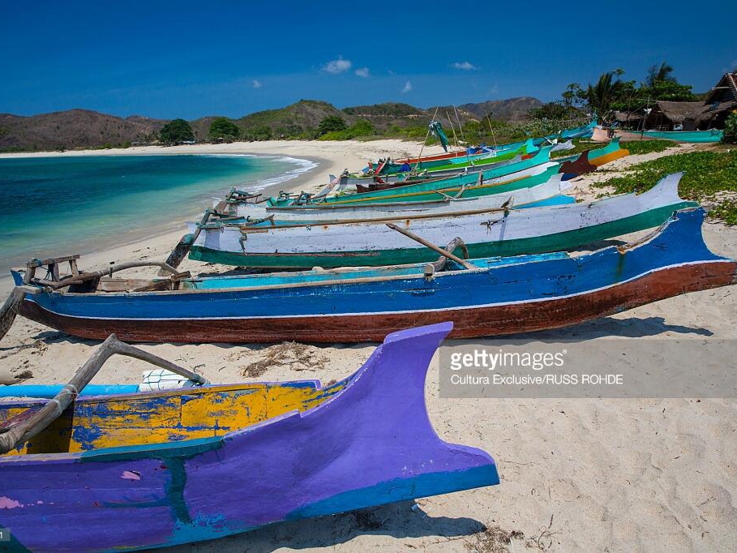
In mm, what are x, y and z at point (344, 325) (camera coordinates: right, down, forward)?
(-271, 539, 4721)

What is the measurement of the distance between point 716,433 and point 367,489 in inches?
105

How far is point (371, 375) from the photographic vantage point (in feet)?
7.33

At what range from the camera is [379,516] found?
2.74 meters

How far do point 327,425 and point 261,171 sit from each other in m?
30.7

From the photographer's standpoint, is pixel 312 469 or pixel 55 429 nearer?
pixel 312 469

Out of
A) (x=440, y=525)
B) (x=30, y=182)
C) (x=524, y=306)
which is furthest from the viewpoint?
(x=30, y=182)

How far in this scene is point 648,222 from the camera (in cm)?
641

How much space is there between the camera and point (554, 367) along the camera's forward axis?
419 cm

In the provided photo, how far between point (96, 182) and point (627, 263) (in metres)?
35.0

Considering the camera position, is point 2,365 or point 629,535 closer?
point 629,535

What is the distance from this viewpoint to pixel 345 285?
4.51 meters

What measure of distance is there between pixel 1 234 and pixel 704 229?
1900 centimetres

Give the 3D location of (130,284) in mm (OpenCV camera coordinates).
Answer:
(-3365, 108, 5968)

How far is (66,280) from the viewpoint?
550cm

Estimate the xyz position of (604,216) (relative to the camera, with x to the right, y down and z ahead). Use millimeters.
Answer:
(3510, -901, 6493)

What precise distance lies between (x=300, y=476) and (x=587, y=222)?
590 centimetres

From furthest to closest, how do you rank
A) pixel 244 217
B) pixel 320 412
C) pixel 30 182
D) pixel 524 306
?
pixel 30 182
pixel 244 217
pixel 524 306
pixel 320 412

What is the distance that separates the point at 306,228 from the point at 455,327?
137 inches

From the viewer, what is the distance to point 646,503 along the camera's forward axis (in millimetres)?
2695

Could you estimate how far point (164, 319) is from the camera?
5082 mm

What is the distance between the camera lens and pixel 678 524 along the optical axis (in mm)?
2548

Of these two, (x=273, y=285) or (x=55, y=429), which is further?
(x=273, y=285)
